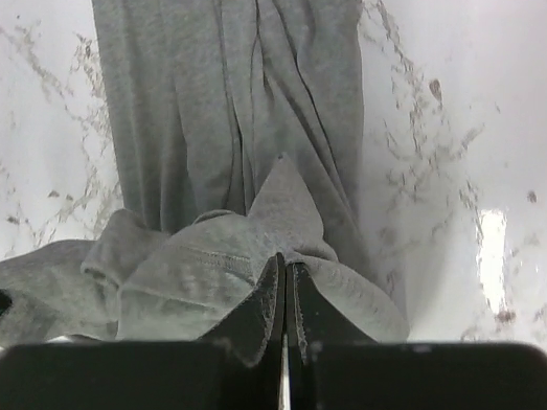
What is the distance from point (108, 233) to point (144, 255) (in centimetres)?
2.4

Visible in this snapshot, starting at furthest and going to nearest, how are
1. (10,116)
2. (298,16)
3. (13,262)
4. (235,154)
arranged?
1. (10,116)
2. (235,154)
3. (298,16)
4. (13,262)

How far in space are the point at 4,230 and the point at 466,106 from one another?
455mm

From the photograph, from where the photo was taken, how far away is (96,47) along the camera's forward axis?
1.212 feet

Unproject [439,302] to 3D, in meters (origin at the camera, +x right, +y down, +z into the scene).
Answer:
(0.119, 0.070, 0.286)

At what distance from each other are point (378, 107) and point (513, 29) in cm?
9.5

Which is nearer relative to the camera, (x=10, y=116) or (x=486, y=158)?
(x=486, y=158)

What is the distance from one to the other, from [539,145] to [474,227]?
6.6 centimetres

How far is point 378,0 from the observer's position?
11.01 inches

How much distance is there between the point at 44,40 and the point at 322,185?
0.990 ft

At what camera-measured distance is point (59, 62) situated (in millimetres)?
386

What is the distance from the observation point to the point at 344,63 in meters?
0.287

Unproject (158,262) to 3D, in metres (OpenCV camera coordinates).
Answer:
(-0.061, 0.031, 0.221)

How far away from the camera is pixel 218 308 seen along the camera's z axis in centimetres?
20.5

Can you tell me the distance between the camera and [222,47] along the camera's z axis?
326mm

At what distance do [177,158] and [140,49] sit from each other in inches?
3.93

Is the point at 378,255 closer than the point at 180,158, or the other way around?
the point at 378,255

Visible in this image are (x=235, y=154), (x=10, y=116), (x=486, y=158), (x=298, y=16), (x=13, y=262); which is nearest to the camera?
(x=13, y=262)

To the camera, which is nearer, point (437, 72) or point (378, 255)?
point (437, 72)

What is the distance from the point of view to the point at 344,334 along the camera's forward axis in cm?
8.0

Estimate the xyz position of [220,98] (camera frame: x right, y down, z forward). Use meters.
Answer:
(-0.042, -0.084, 0.327)

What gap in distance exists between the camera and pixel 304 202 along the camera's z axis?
0.248 meters

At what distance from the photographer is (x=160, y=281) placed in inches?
8.56
